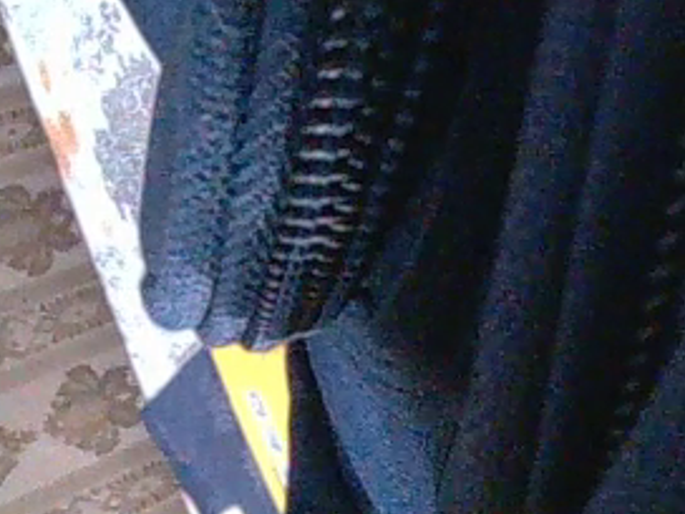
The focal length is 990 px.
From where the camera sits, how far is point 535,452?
7.0 centimetres

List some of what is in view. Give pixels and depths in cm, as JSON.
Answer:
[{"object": "zip teeth", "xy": [346, 74], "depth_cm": 8.3}]

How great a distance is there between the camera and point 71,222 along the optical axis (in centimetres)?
77.2

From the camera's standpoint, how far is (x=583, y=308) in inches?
2.58

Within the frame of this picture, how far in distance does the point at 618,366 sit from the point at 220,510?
54.2 centimetres

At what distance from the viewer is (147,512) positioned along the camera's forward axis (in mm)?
786

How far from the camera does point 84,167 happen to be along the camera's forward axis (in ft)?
2.11

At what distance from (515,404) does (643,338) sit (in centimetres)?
1.1

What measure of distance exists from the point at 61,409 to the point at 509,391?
0.73m

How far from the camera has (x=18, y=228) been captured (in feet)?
2.48

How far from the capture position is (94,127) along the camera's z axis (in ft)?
1.96

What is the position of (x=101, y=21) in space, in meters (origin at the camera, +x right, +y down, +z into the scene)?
(-0.123, -0.122, 0.525)

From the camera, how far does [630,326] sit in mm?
66

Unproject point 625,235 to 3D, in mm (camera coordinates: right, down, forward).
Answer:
(19, -1, 64)
